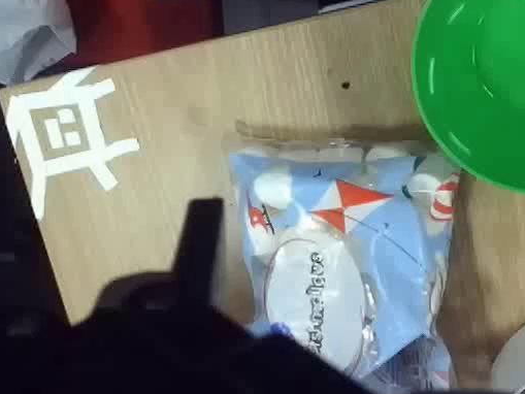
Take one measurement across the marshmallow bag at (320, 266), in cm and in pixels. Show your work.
True span: about 13.5 cm
Edge pixels: (245, 263), (445, 271)
Apparent span = sqrt((445 - 245)^2 + (271 - 263)^2) = 200 px
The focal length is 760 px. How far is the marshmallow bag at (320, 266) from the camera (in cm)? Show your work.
Distance from the camera = focal length * true span / apparent span = 760 * 13.5 / 200 = 51.3 cm
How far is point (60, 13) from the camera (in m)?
0.704
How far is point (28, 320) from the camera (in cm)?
10.6
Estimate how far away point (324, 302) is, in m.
0.484
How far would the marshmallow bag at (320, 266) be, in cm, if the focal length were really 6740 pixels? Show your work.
Distance from the camera = focal length * true span / apparent span = 6740 * 13.5 / 200 = 454.9 cm
